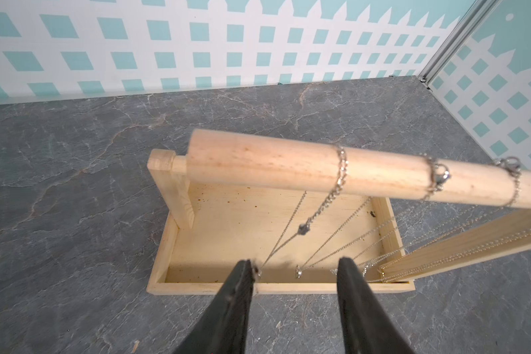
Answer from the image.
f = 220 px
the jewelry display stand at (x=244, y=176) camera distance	3.0 inches.
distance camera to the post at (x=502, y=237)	6.9 inches.
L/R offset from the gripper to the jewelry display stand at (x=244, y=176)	0.6 inches to the left.
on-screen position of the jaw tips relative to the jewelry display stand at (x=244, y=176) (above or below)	Below.
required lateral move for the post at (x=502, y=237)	Right.
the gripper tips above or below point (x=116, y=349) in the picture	Above.
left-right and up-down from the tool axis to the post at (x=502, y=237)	6.5 inches to the right and 2.0 inches down.
